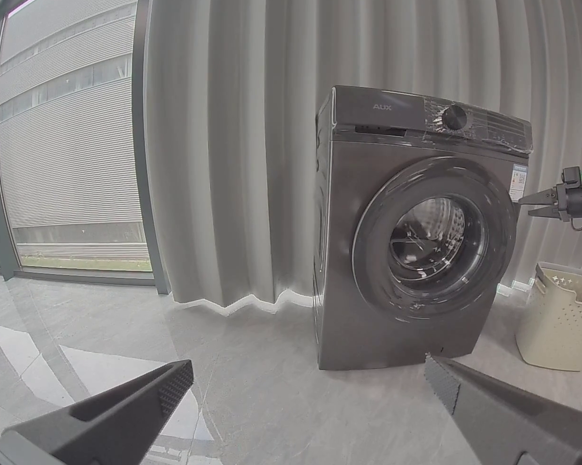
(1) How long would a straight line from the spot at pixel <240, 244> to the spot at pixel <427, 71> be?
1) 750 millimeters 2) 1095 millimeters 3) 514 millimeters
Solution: 2)
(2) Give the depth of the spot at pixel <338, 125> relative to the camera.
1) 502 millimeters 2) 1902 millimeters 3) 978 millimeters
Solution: 1)
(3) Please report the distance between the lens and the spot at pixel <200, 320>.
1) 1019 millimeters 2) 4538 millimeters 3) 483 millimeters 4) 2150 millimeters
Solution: 1)
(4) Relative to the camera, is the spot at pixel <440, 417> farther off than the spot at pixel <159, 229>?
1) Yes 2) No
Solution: 2)
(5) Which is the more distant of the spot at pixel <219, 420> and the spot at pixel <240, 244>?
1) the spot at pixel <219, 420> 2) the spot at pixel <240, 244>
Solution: 2)
